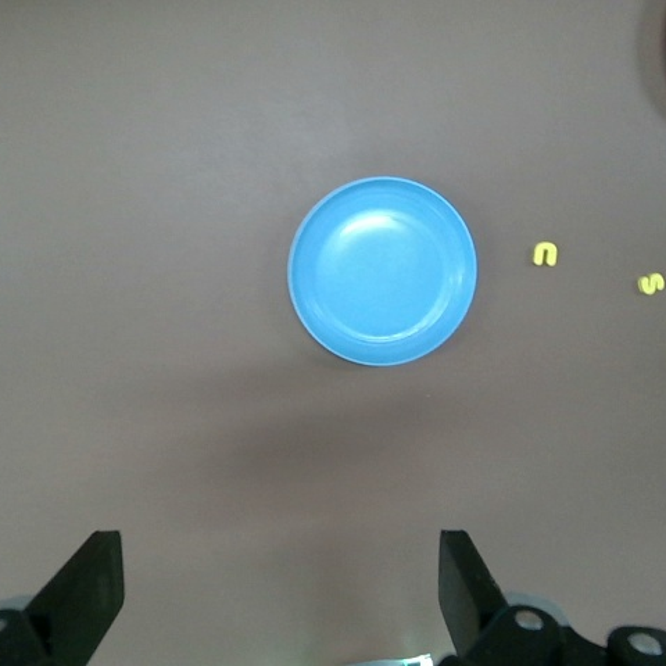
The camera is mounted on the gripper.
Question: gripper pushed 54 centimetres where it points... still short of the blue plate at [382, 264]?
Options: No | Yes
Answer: No

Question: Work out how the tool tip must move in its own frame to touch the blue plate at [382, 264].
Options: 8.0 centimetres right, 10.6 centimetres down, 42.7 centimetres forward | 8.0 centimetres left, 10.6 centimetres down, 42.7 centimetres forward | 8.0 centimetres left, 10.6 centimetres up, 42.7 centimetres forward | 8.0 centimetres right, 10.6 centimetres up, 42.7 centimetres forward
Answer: 8.0 centimetres right, 10.6 centimetres up, 42.7 centimetres forward

